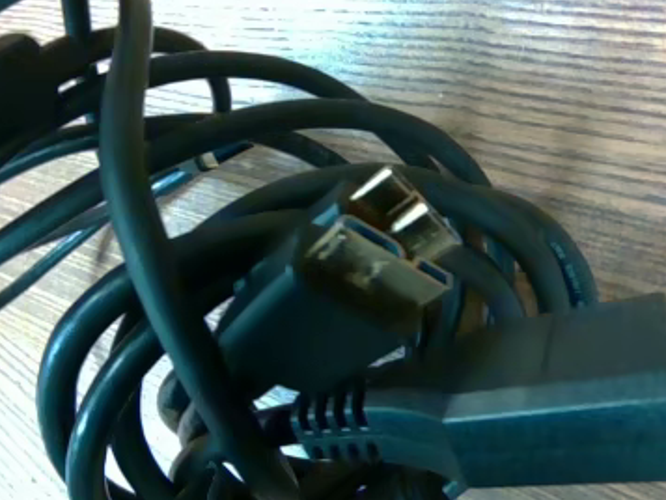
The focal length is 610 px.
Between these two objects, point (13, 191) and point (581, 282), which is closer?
point (581, 282)

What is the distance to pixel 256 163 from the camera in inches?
7.69

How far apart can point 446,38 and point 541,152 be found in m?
0.040

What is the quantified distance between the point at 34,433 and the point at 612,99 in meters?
0.261

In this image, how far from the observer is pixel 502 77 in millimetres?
153

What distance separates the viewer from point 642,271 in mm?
134

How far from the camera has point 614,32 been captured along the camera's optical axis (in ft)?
0.457

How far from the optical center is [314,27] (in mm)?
185

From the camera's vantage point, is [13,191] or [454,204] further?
[13,191]

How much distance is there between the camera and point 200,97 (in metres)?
0.211

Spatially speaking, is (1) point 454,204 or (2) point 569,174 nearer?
(1) point 454,204

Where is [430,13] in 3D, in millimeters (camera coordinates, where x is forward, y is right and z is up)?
(164, 26, 63)

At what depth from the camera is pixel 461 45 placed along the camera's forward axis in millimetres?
159

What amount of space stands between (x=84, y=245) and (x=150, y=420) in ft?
0.254

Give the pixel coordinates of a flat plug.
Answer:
(603, 409)

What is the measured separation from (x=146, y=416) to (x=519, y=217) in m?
0.168

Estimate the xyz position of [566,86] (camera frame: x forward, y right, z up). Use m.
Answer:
(0.145, 0.055, 0.038)

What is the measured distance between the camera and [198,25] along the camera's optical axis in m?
0.212
